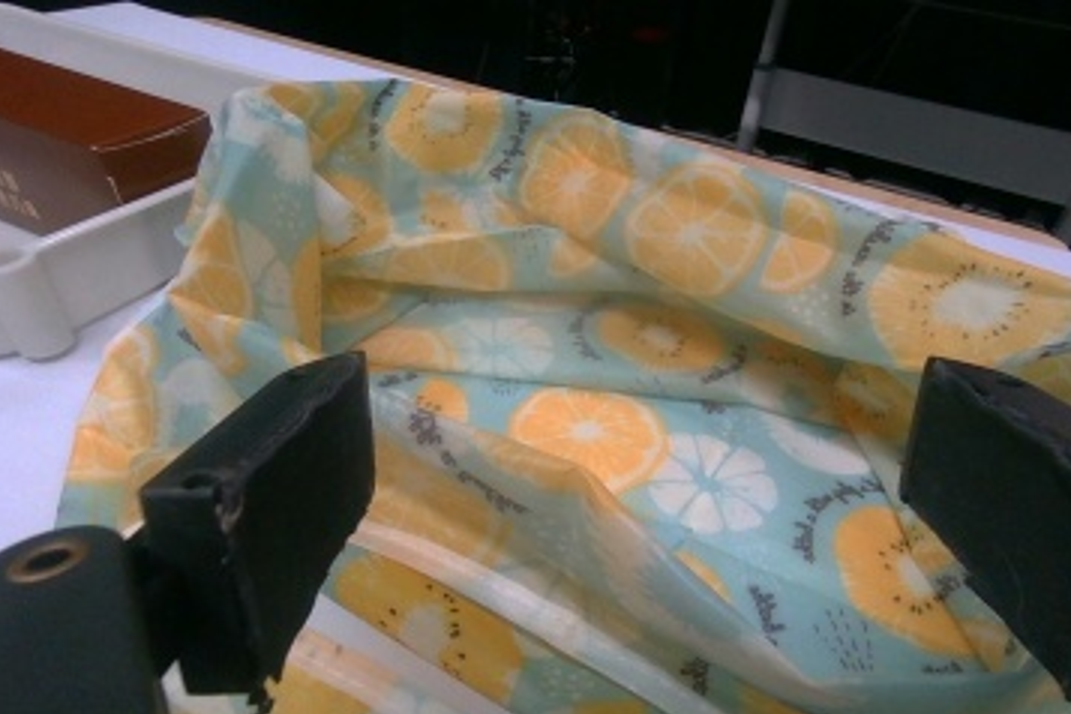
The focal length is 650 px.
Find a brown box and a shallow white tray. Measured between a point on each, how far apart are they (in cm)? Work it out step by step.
Brown box: pixel (61, 142), depth ≈ 22.8 cm
Shallow white tray: pixel (28, 286), depth ≈ 20.6 cm
Gap in the image plane ≈ 5.4 cm
Depth gap = 22.8 - 20.6 = 2.2 cm
Distance = √(gap in the image plane² + depth gap²) = √(5.4² + 2.2²) = 5.8 cm
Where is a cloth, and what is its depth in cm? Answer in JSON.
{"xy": [646, 325], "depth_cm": 25.5}
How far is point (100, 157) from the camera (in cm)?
22.4
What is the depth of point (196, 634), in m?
0.06
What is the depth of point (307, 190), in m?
0.19
